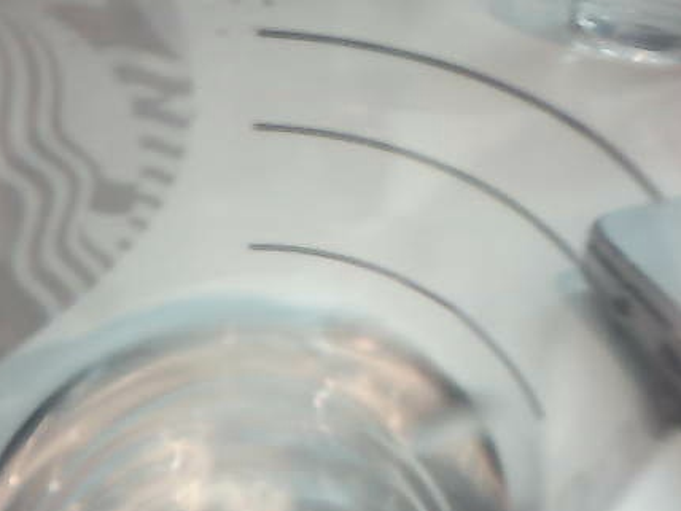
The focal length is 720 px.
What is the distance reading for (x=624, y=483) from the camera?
142 millimetres

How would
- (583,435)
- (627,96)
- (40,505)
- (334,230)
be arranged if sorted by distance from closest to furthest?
(40,505)
(583,435)
(334,230)
(627,96)

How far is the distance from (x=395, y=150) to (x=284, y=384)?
120 millimetres

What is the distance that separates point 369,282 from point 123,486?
0.084 metres

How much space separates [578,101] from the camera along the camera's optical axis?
0.976ft

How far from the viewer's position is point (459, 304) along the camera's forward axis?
0.599 feet

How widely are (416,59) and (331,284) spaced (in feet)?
0.546

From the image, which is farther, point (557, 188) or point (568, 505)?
point (557, 188)

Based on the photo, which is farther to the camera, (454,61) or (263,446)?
(454,61)

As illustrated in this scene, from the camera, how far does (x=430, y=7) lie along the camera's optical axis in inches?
14.88

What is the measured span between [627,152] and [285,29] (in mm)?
161

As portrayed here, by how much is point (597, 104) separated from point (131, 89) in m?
0.182

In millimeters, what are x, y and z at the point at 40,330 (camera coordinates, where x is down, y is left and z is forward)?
(17, 70, 167)

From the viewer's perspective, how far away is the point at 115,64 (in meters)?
0.292

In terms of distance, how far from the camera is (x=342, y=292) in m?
0.186

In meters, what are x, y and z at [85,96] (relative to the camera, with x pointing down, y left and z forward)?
(-0.058, 0.093, 0.268)

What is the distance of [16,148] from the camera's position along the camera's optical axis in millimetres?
235

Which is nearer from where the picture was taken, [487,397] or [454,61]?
[487,397]

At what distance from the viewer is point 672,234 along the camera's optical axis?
0.561 feet

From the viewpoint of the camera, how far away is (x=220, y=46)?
1.032 feet

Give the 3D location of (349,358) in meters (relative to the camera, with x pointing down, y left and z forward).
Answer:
(0.024, -0.002, 0.166)

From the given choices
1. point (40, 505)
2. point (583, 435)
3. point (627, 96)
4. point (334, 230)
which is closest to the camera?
point (40, 505)

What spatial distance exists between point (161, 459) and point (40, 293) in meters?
0.066
